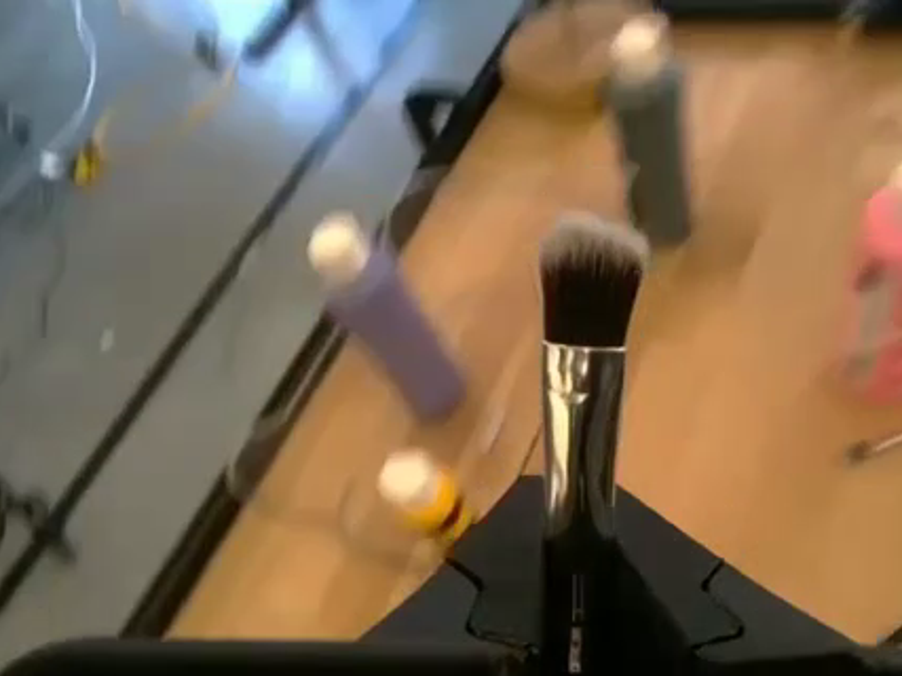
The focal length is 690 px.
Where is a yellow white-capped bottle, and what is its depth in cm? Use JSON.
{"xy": [419, 486], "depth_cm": 36.2}
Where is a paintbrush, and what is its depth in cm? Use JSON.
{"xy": [594, 256], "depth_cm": 7.4}
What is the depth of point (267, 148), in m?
2.341
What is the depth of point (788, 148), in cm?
54.5
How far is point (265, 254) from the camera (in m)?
2.044
